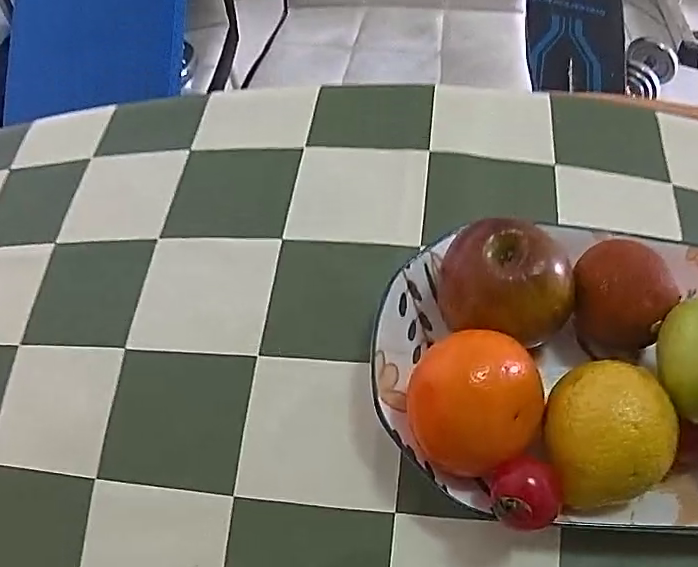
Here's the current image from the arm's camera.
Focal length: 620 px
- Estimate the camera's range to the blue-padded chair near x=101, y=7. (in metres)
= 0.800
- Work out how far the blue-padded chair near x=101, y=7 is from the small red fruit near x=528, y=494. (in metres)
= 0.886
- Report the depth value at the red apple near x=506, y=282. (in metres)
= 0.255
